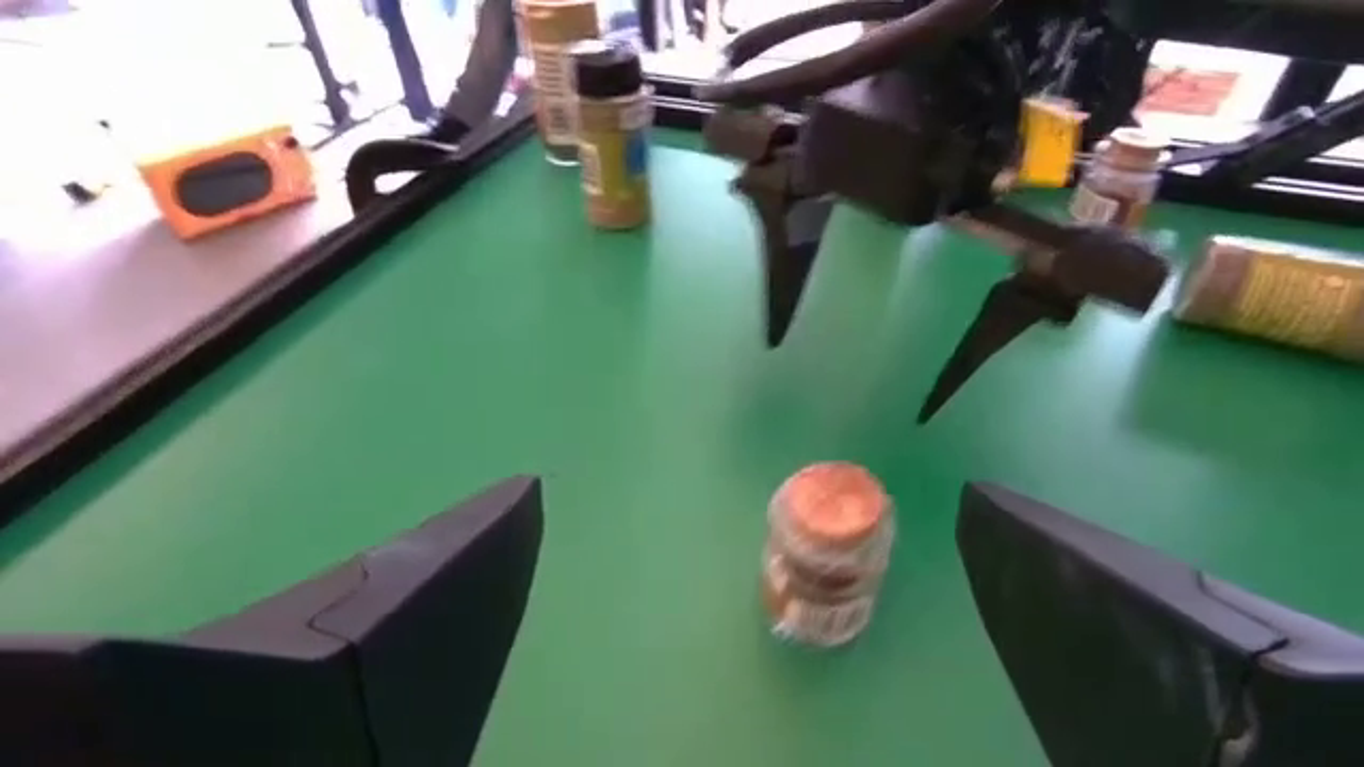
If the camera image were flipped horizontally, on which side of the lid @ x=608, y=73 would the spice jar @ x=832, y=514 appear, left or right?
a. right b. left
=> b
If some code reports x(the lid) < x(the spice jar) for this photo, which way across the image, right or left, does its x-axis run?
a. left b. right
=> b
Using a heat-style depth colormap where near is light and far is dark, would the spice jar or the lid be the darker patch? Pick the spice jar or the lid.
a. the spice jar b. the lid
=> b
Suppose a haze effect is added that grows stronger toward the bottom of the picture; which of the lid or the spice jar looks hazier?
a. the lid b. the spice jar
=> b
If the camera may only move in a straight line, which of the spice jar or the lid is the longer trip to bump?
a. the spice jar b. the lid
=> b
